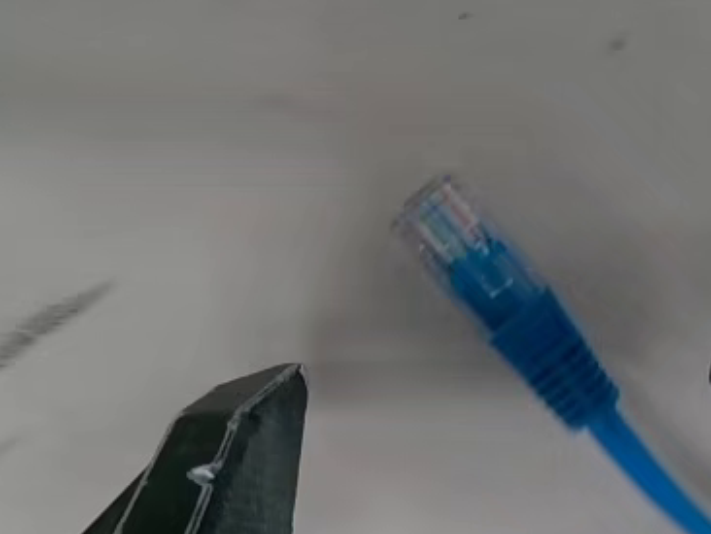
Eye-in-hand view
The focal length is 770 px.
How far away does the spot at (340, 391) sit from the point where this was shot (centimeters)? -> Roughly 10.6 centimeters.
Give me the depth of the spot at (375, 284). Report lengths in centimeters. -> Roughly 10.4 centimeters.
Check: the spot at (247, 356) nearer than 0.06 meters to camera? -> No.
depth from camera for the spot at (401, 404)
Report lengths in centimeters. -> Roughly 10.6 centimeters.
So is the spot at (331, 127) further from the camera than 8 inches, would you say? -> No.
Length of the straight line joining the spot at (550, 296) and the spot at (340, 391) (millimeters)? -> Roughly 32 millimeters.
